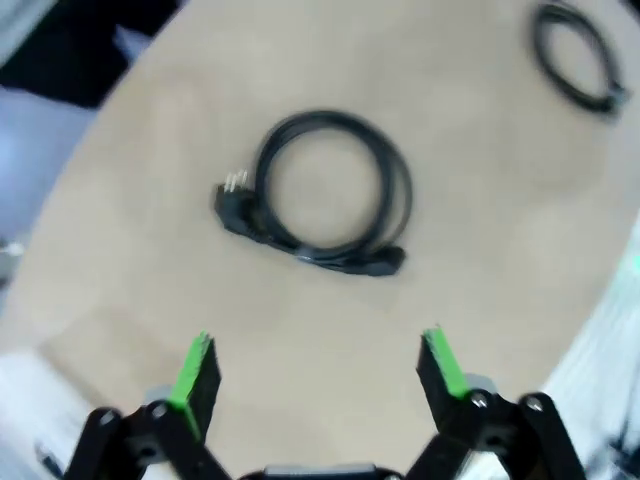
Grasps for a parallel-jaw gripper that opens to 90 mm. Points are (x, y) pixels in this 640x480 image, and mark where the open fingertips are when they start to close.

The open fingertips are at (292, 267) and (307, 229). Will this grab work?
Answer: Yes

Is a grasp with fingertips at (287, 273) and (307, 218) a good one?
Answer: Yes

